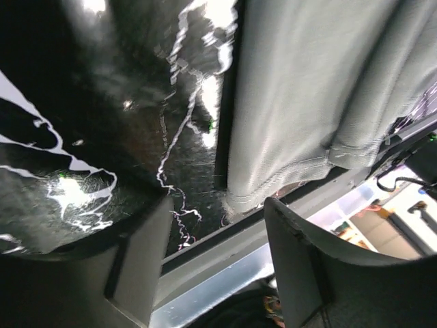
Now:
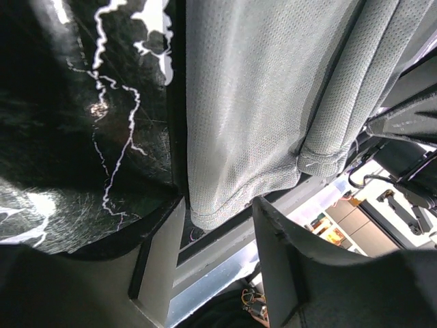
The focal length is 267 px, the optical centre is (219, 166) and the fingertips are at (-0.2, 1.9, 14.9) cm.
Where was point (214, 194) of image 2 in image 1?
[249, 177]
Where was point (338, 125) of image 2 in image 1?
[369, 118]
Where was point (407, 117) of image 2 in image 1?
out of view
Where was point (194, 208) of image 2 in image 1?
[231, 188]
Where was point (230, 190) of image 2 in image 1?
[264, 176]
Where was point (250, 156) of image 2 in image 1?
[284, 145]
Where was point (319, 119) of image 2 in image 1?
[352, 112]
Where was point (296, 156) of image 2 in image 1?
[327, 148]
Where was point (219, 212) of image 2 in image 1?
[253, 194]
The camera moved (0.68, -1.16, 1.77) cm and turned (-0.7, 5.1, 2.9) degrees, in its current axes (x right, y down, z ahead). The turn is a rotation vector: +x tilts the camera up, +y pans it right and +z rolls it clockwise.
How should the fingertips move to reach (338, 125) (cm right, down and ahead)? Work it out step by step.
Match in image 1: (369, 118)
Lens distortion: small
Without the rotation = (369, 118) rotated by (0.7, -5.1, -2.9) degrees = (337, 110)
Shift in y = 110 - 125 = -15 px
Pixels from centre = 110 - 166 = -56 px
Depth = (focal length * move down - pixels from centre * move ahead) / shift = (267 * (-1.16) - (-56) * 1.77) / (-15) = (-309.72 - (-99.12)) / (-15) = -210.6 / (-15) = 14.0 cm
Right of the camera = (x - centre x) * depth / focal length = (338 - 219) * 14.0 / 267 = 6.2 cm
Down from the camera = (y - centre y) * depth / focal length = (125 - 166) * 14.0 / 267 = -2.1 cm
Offset = (right, down, depth) - fingertips = (6.2, -2.1, 14.0) - (-0.2, 1.9, 14.9) = (6.4, -4.0, -0.9) cm
Between the fingers? no
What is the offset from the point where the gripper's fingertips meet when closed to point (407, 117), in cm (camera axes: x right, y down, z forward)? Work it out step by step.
Match in image 1: out of view, so can't triangulate
Depth ≈ 19.8 cm
Right of the camera ≈ 14.1 cm
Down from the camera ≈ -3.7 cm
Offset = (right, down, depth) - fingertips = (14.1, -3.7, 19.8) - (-0.2, 1.9, 14.9) = (14.3, -5.6, 4.9) cm
Between the fingers? no
